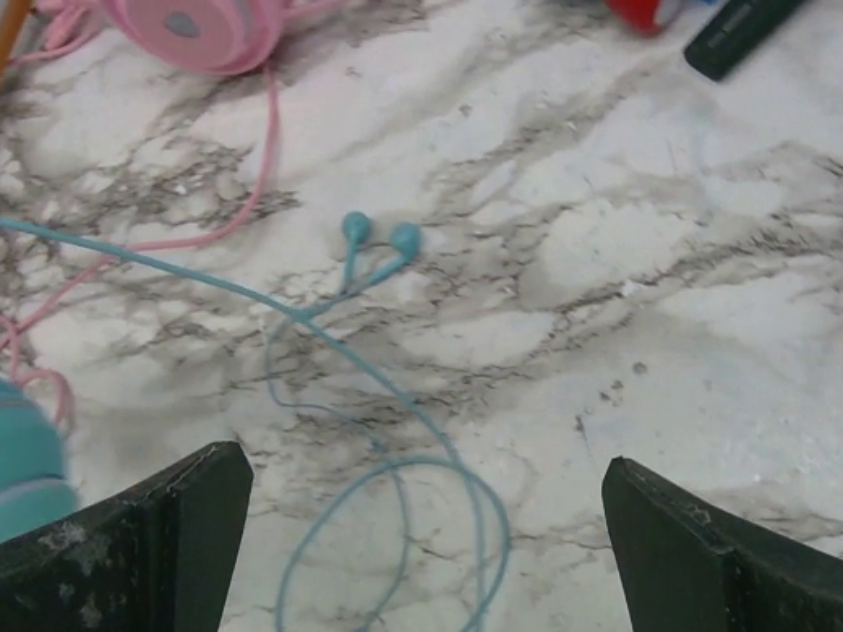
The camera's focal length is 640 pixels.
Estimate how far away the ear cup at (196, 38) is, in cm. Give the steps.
Actual size ≈ 8.3 cm
Edges: (130, 38), (279, 38)
Apparent size = 279 - 130 = 149 px
Depth = focal length · actual size / apparent size = 640 · 8.3 / 149 = 35.7 cm
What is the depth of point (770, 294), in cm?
26.6
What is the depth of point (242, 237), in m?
0.37
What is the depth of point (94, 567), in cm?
8.9
